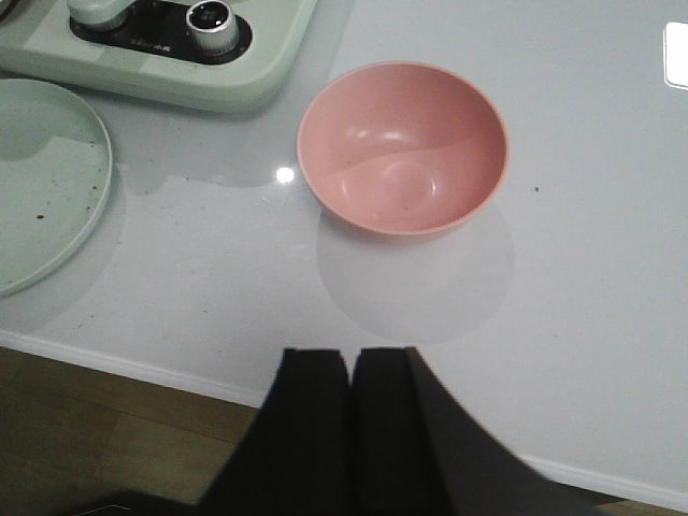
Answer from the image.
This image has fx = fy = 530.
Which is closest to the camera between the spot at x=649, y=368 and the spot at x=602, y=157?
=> I'd say the spot at x=649, y=368.
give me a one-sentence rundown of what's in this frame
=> A dark gripper points at a shiny white tabletop holding an empty pink bowl, with part of a pale green dish and a pale green appliance with a silver knob at the left.
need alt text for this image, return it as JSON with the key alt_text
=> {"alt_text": "Wrist camera view of a pink bowl on a glossy white table, with a pale green dish and appliance at the left and dark gripper fingers at the bottom."}
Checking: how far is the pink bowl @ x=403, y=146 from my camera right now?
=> Depth: 39.0 cm.
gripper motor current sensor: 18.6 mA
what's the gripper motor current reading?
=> 18.6 mA
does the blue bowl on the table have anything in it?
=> The bowl is pink, not blue, and it's empty.
